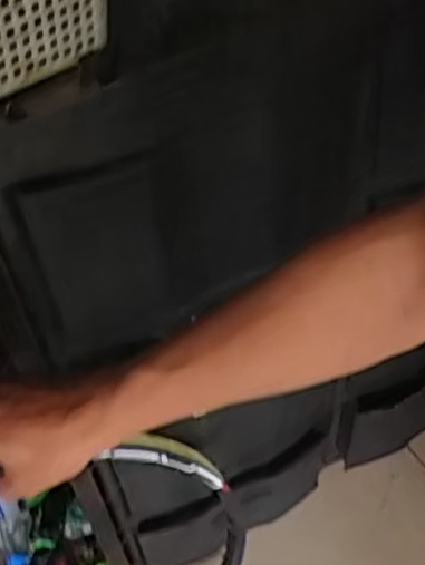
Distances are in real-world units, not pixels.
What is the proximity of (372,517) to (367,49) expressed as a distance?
2.657 feet

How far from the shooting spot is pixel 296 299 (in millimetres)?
444

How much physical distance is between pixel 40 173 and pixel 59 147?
0.028m

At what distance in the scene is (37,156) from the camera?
0.462 meters

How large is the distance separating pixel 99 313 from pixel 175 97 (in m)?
0.224

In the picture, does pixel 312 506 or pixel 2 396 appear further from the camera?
pixel 312 506

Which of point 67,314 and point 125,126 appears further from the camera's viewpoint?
point 67,314

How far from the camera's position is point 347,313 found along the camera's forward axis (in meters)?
0.443

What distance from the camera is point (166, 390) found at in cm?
48.5

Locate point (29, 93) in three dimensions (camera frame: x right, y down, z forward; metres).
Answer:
(-0.121, -0.126, 0.481)

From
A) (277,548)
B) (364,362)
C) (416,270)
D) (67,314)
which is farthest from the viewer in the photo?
(277,548)

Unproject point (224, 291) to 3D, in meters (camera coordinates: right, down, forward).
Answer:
(0.011, 0.008, 0.682)

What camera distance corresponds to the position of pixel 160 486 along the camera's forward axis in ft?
3.156

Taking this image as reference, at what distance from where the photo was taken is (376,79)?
0.603m

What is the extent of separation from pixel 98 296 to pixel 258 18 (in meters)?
0.255

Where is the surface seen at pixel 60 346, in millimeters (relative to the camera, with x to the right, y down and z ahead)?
(-134, 56, 643)

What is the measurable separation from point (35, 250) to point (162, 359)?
141 millimetres

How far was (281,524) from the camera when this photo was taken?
3.753 feet

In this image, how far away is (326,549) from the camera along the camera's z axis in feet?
3.688

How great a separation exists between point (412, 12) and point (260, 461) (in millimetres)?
614

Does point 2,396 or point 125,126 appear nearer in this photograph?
point 125,126

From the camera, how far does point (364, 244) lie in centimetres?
42.4

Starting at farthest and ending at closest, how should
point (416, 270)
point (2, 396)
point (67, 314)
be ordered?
point (67, 314) → point (2, 396) → point (416, 270)
